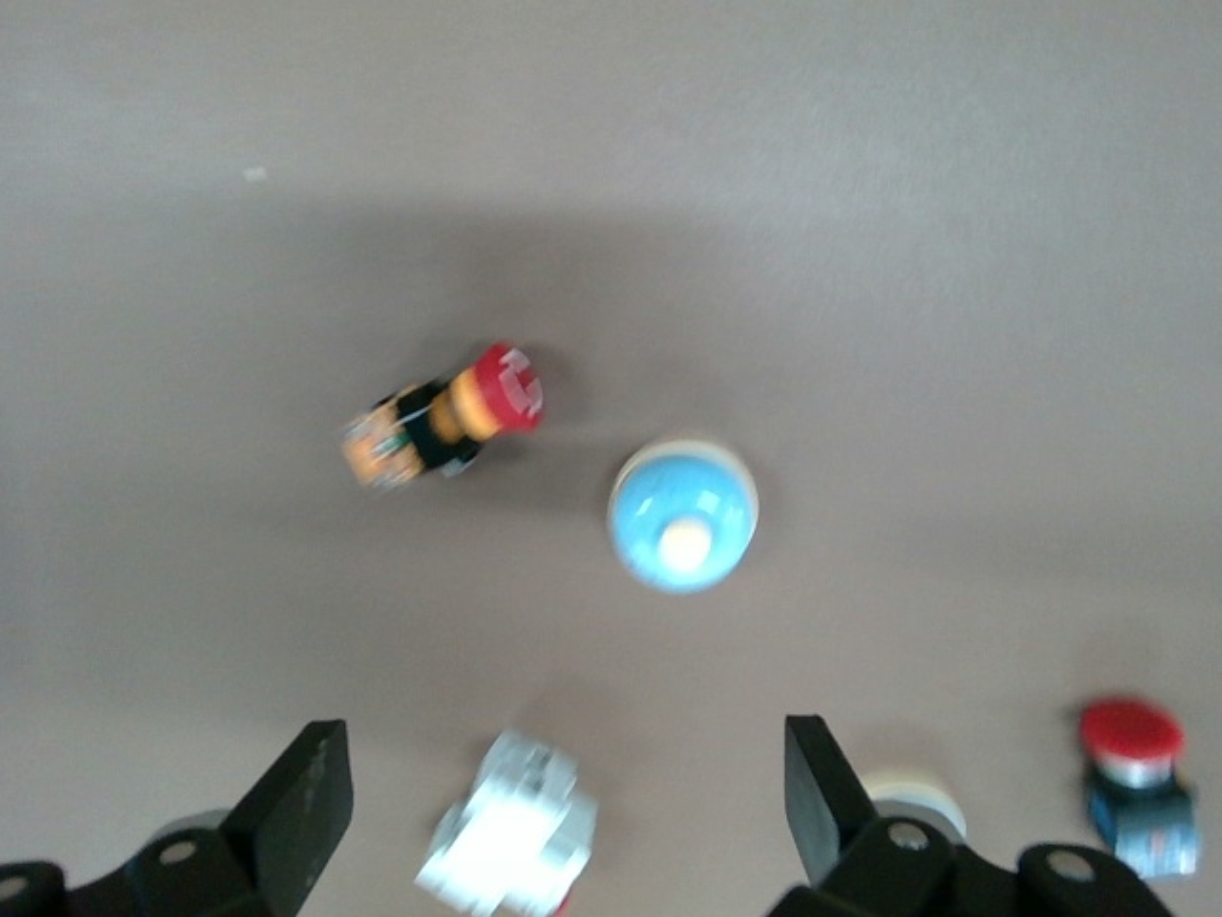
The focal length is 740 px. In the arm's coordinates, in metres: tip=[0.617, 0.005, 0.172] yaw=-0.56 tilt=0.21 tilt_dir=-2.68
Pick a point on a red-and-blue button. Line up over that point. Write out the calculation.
Red-and-blue button: at (1137, 765)
Where the gripper would land: (624, 503)
Gap right in the image ~ 0.222 m
Gap up in the image ~ -0.117 m
Image right, in the arm's axes = (cos(yaw), sin(yaw)) = (cos(-0.56), sin(-0.56)) = (0.847, -0.531)
Image up, in the arm's axes = (-sin(yaw), cos(yaw)) = (0.531, 0.847)
Move = gap right * image right + gap up * image up = 0.222 * (0.847, -0.531) + (-0.117) * (0.531, 0.847) = (0.126, -0.217) m
New position = tip + move = (0.617, 0.005) + (0.126, -0.217) = (0.743, -0.212) m
Distance to move = sqrt(0.126**2 + (-0.217)**2) = 0.251 m
Lined up before the move (within 0.02 m)? 0.251 >= 0.02, so no
